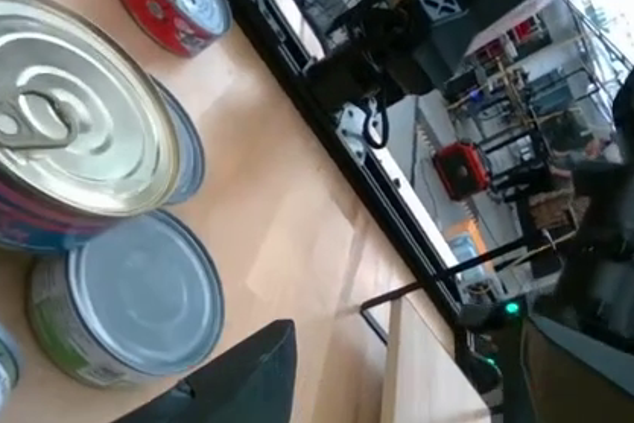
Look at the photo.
pointing at the gold-lidded tin at x=55, y=116: required horizontal and vertical move Left by 0.113 m, up by 0.043 m
Determine the left-right offset of the green-labelled tin at x=131, y=309 from the fingertips. Left by 0.108 m
Let me know the depth of the green-labelled tin at x=131, y=309. Approximately 0.214 m
Going 0.2 m along the direction the fingers point: short of the gold-lidded tin at x=55, y=116 still? No
